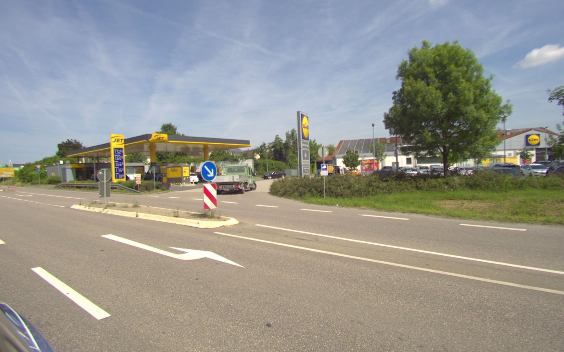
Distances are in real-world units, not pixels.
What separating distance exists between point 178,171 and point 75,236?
98.4ft

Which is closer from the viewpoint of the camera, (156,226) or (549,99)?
(156,226)

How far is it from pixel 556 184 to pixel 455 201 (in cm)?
518

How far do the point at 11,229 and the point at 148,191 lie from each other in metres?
18.0

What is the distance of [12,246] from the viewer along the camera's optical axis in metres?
6.93

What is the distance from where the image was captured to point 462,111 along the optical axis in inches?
579

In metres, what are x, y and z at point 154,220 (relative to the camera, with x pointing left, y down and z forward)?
(4.21, 1.43, 10.24)

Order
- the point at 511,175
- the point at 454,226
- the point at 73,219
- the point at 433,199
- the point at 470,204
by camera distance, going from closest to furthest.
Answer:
the point at 454,226, the point at 73,219, the point at 470,204, the point at 433,199, the point at 511,175

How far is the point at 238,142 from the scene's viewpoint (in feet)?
150

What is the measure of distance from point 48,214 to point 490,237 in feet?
52.1

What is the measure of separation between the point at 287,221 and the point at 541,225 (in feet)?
22.9

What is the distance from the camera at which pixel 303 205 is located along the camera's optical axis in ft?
52.9

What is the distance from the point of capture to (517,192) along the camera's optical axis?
14476mm

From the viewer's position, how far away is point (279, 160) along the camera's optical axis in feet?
243

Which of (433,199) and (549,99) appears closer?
(433,199)

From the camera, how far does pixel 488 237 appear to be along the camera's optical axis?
7.26 meters

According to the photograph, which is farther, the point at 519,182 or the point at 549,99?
the point at 549,99

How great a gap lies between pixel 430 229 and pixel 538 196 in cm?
777

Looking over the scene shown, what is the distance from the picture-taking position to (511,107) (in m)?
15.9

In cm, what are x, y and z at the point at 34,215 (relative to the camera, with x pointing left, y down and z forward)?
(1051, 161, 1305)

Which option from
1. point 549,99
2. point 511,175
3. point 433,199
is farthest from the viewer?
point 549,99

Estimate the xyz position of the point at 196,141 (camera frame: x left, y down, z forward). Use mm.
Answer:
(11058, -4380, 40277)

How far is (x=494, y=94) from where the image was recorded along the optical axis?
15.1 meters
